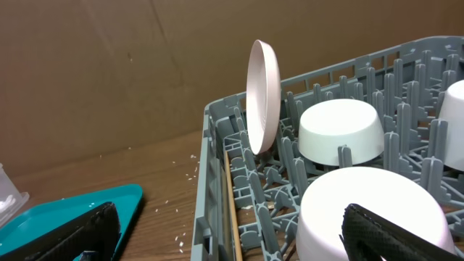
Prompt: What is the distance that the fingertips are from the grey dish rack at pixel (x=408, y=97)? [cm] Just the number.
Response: 41.6

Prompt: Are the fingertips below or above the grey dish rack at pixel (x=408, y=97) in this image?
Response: below

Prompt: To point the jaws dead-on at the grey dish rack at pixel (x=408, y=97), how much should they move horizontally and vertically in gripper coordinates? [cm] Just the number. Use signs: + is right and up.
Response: (+28.8, -3.9)

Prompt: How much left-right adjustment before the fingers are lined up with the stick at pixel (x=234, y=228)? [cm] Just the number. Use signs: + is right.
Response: +0.5

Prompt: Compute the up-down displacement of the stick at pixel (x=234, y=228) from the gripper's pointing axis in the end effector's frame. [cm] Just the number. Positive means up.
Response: -15.1

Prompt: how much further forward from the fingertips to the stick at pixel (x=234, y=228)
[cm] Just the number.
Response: 13.3

